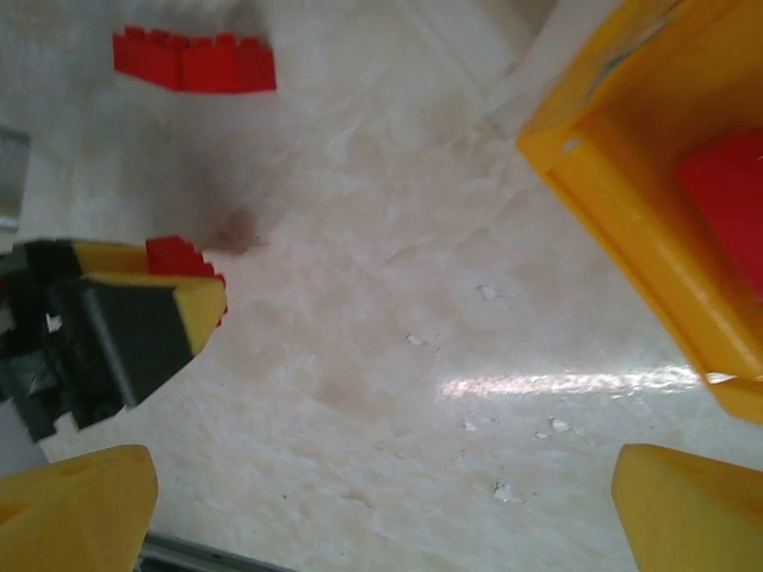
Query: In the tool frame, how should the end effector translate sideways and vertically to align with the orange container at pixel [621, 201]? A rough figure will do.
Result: 7 cm to the right; 4 cm up
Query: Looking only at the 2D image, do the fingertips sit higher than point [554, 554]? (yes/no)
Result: Yes
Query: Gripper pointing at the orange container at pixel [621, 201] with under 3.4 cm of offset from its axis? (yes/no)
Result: No
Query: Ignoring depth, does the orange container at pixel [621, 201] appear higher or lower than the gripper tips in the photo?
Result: Higher
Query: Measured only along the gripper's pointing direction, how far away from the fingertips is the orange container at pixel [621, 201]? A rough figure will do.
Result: 7 cm
